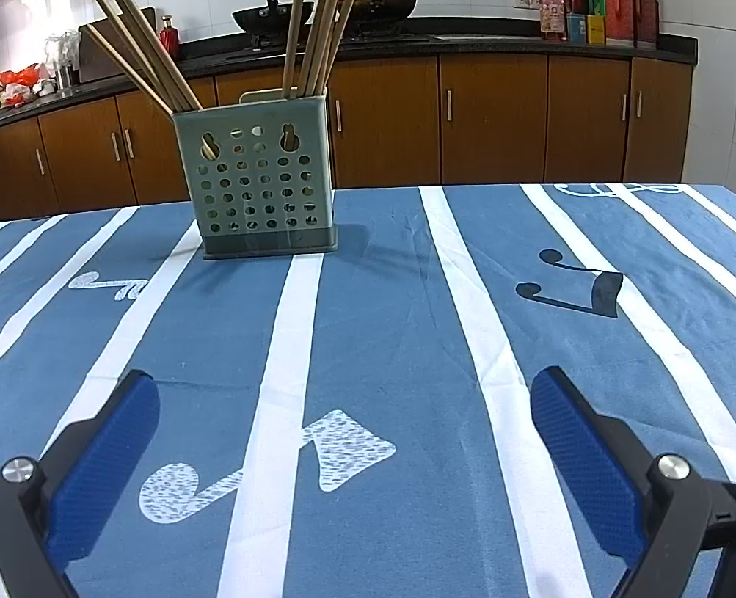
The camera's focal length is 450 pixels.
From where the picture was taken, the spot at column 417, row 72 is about one hundred thirty-seven centimetres away.
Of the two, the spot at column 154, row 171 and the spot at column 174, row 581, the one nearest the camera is the spot at column 174, row 581.
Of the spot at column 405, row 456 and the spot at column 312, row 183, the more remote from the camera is the spot at column 312, row 183.
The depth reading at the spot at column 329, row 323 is thirty-two centimetres.
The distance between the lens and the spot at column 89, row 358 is twenty-nine centimetres.
